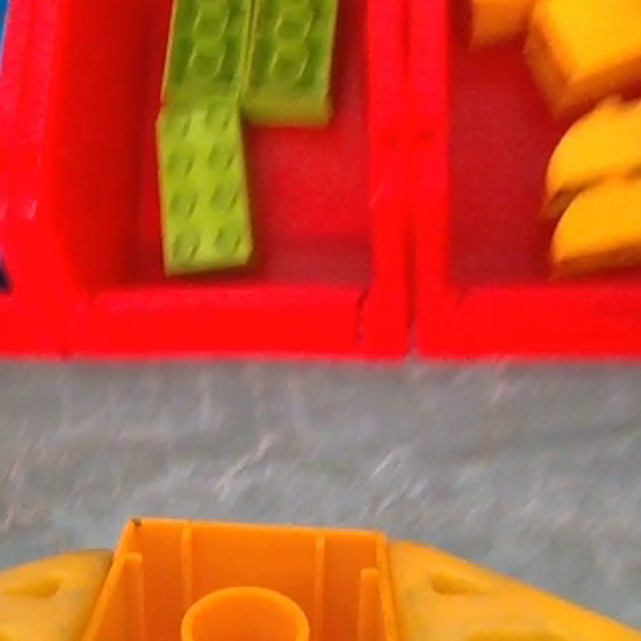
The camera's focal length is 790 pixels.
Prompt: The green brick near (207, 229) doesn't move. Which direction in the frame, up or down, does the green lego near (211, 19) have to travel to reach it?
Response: Down.

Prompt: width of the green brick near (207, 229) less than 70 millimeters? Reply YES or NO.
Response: YES.

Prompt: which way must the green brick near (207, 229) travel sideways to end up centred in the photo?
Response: Right.

